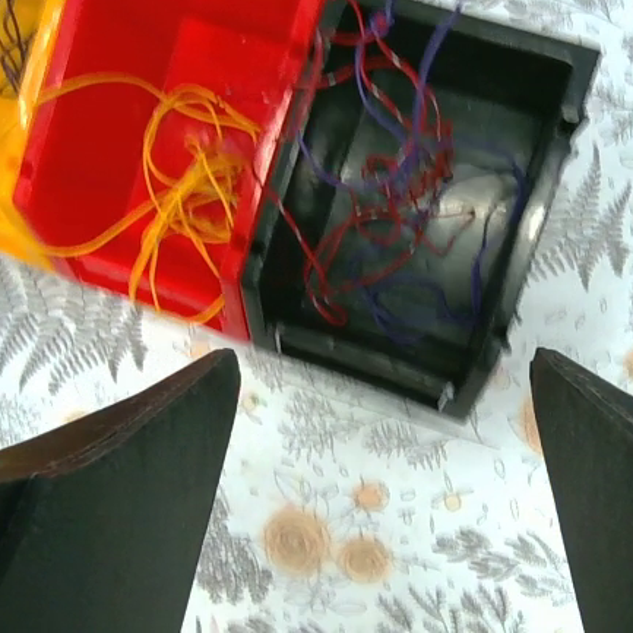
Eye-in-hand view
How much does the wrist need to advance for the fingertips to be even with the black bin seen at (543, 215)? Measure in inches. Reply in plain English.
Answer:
Still 3.8 in.
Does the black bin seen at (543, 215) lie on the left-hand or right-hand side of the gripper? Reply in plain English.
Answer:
I'm going with right.
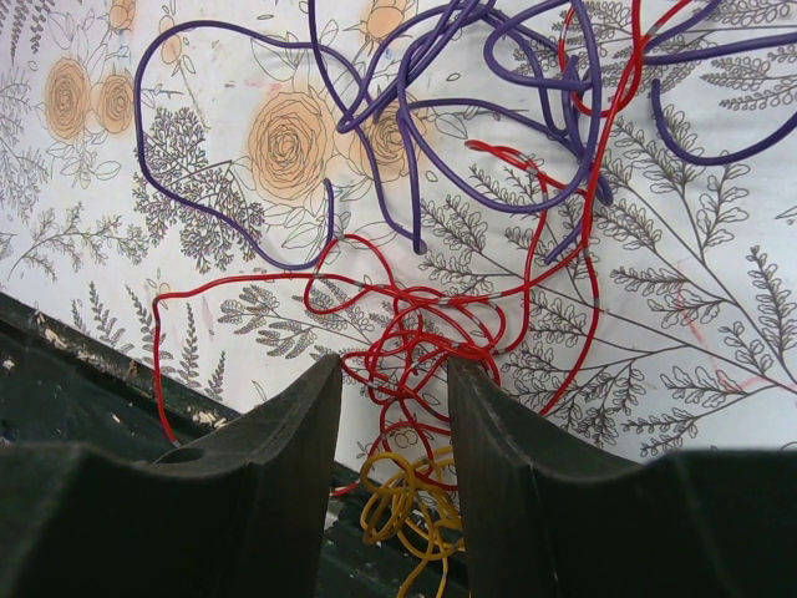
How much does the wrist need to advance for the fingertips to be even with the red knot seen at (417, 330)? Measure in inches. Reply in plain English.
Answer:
Still 0.5 in.
